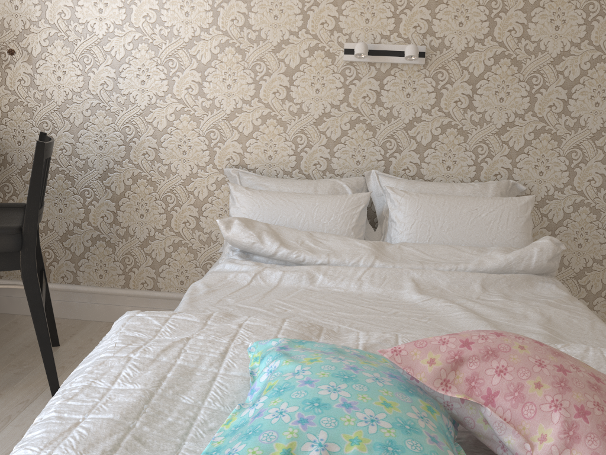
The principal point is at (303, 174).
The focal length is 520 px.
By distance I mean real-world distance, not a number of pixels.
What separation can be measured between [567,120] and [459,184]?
20.4 inches

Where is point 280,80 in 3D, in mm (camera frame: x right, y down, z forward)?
(-92, -390, 2166)

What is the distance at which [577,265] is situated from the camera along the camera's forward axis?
2.16 meters

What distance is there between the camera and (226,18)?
2.15 metres

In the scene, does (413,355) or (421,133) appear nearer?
(413,355)

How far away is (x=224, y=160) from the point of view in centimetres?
223

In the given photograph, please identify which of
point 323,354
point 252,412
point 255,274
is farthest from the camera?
point 255,274

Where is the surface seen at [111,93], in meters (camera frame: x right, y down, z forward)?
(-0.82, -0.35, 2.23)

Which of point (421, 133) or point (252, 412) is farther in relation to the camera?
point (421, 133)

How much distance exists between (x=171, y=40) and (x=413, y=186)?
1163mm

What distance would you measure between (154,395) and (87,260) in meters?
1.65

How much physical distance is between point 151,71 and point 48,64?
45 centimetres

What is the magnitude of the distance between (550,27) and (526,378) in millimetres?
1732

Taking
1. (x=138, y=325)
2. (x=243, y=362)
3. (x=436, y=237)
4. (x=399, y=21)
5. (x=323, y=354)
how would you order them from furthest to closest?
(x=399, y=21), (x=436, y=237), (x=138, y=325), (x=243, y=362), (x=323, y=354)

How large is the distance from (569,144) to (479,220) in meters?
0.59

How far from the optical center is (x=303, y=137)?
219cm

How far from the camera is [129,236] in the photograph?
7.57 ft

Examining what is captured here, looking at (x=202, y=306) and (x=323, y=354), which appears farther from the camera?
(x=202, y=306)

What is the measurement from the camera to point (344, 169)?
2.19 m

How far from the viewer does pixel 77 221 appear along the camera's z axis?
232 centimetres

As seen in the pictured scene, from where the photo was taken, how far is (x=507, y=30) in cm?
207

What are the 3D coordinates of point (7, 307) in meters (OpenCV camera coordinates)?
(-1.35, 0.60, 2.38)

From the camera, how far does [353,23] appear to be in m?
2.12
